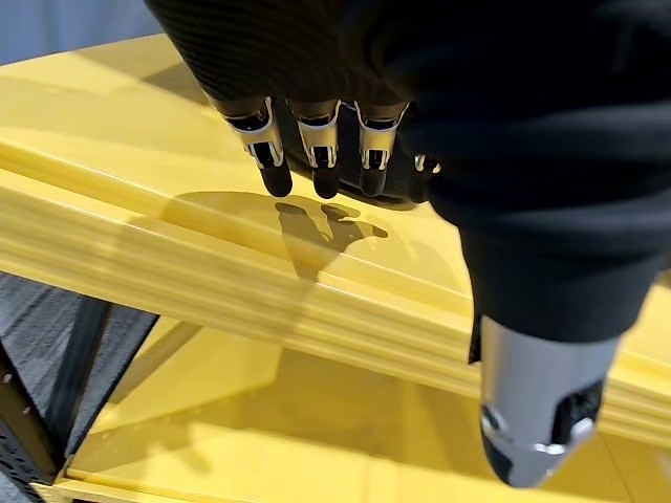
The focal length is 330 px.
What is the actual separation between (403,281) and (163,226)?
0.352 feet

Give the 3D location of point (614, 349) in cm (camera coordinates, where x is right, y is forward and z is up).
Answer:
(5.0, 6.1, -1.5)

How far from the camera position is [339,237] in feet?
0.53

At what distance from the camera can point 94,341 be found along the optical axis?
37.6 centimetres

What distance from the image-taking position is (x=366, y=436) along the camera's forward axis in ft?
1.38

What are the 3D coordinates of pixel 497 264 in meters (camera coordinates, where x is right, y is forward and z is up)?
(0.028, 0.059, 0.001)

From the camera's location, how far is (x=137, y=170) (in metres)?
0.14

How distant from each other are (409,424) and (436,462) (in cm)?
5.5

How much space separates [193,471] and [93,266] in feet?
1.07

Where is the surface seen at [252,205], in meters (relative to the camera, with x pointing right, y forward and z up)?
(-0.042, 0.155, 0.030)

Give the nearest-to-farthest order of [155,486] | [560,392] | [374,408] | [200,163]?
[560,392] → [200,163] → [155,486] → [374,408]

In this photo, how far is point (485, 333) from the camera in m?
0.07

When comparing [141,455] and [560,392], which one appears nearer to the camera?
[560,392]

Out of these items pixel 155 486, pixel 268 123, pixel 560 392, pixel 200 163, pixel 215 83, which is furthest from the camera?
pixel 155 486

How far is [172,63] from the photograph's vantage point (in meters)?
0.23

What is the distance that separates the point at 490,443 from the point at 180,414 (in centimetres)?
42.8

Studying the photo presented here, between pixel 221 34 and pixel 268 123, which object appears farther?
pixel 268 123

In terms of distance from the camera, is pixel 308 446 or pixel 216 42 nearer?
pixel 216 42

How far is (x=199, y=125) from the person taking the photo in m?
0.19

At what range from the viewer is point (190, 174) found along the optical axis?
154 mm

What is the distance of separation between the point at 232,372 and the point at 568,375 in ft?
1.44

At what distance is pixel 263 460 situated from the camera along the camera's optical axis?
0.37 metres

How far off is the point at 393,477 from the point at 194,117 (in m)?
0.42
